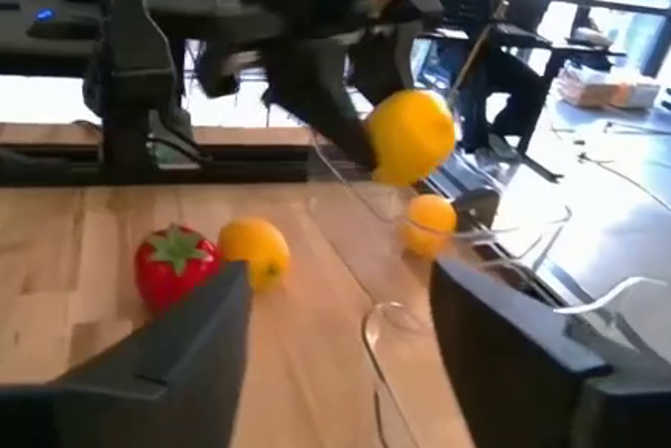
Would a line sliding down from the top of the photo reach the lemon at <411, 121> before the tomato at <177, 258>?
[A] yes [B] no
A
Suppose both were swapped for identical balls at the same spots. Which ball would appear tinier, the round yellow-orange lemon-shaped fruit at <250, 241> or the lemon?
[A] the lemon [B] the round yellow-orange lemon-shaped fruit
B
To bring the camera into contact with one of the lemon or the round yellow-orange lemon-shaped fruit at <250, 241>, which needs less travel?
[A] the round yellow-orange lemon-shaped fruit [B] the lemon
B
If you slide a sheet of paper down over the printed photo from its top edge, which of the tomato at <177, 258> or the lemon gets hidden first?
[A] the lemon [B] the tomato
A
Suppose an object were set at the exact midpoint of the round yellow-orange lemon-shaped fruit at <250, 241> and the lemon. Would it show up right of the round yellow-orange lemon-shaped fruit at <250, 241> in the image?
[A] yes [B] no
A
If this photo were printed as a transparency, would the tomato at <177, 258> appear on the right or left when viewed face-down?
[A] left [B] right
B
